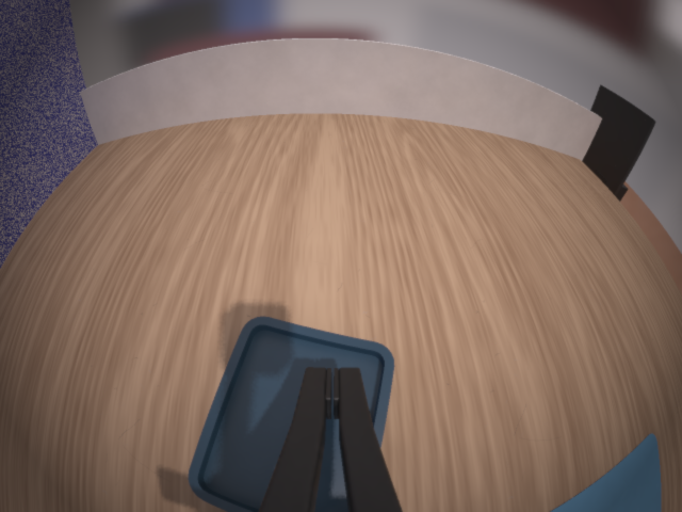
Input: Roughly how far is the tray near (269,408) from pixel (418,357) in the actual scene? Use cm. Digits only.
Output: 8.9
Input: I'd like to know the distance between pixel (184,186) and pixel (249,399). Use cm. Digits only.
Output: 22.6
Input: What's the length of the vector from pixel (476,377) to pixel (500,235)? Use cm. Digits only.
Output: 14.2
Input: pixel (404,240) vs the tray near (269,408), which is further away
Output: pixel (404,240)
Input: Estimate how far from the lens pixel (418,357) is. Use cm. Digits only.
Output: 14.6
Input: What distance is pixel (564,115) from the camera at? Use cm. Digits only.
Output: 35.4
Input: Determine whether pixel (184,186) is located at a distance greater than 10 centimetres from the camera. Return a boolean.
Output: True
